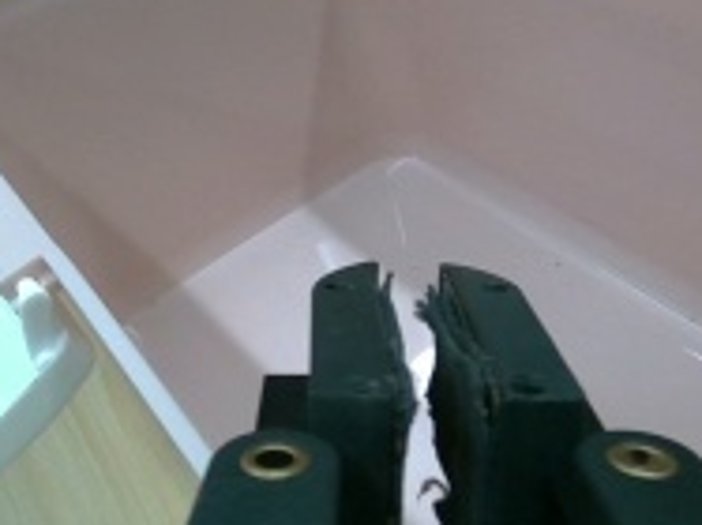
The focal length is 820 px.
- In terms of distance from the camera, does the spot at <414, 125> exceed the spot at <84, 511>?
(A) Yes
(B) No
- (A)
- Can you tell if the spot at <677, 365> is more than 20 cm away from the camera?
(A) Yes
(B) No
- (A)
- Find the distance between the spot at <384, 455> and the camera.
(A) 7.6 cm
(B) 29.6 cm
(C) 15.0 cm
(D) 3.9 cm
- (A)
